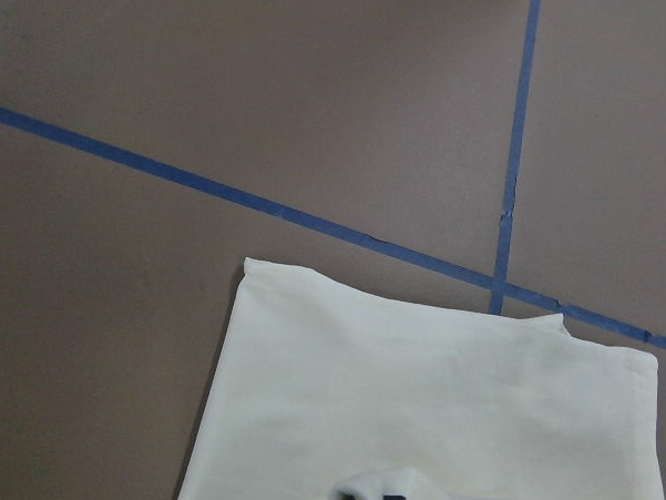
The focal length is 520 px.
(1) Which is farther out, point (136, 284) or point (634, 68)?
(1) point (136, 284)
(2) point (634, 68)
Solution: 2
(2) How far back from the lens is point (183, 475)?
(1) 29.0 cm
(2) 15.2 cm
Solution: 1
(3) Out of point (547, 211) and point (41, 255), which is closer in?
(1) point (547, 211)
(2) point (41, 255)
Solution: 2
(4) How far into the scene is point (643, 124), counting from the camera?
(1) 17.1 cm
(2) 28.1 cm
(3) 46.2 cm
(4) 76.1 cm
Solution: 3
(5) Point (136, 284) from point (643, 124), distance?
(1) 63.4 cm
(2) 44.8 cm
(3) 31.6 cm
(4) 22.4 cm
Solution: 2
(6) What's the z-distance of point (160, 351) from the camera?
(1) 30.9 cm
(2) 47.3 cm
Solution: 1
